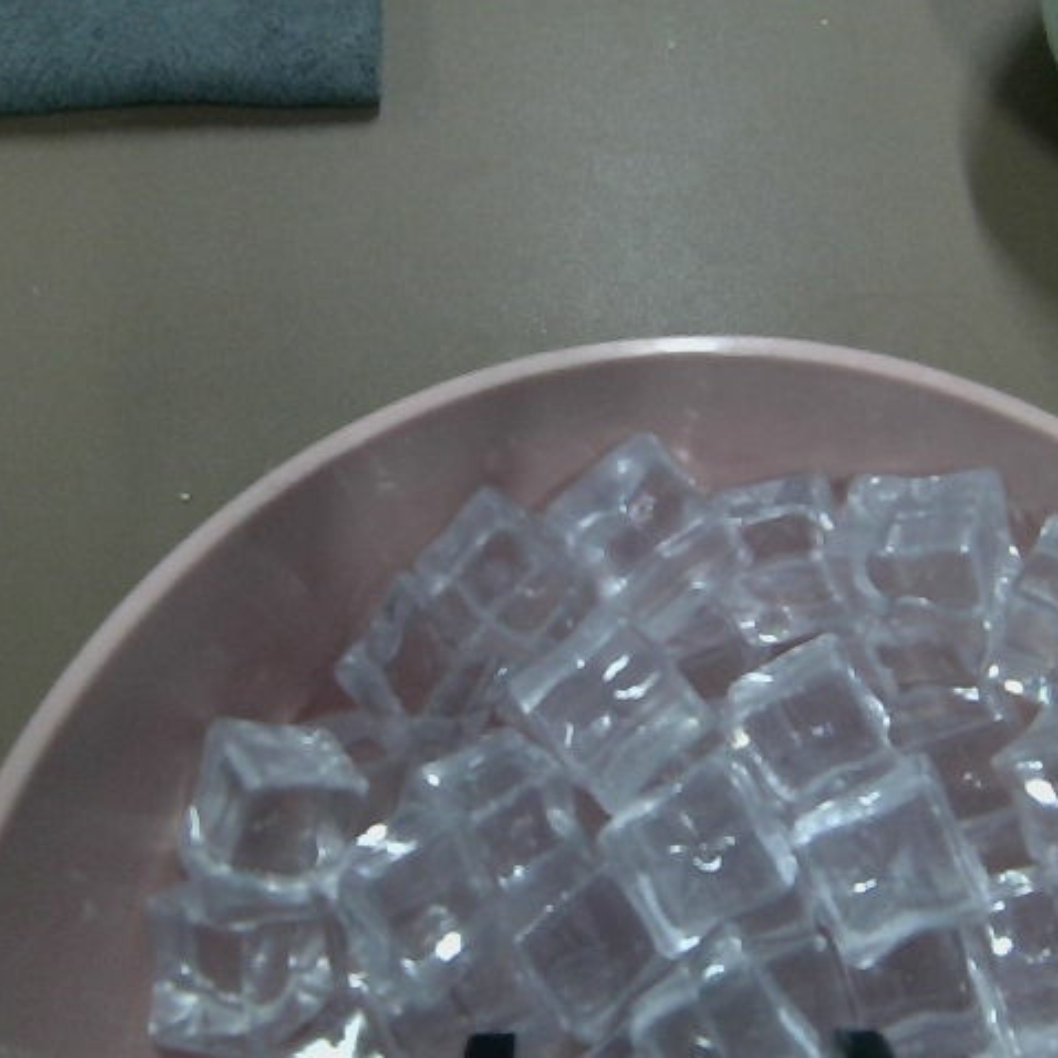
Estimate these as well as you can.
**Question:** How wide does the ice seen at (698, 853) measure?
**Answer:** 2.5 centimeters.

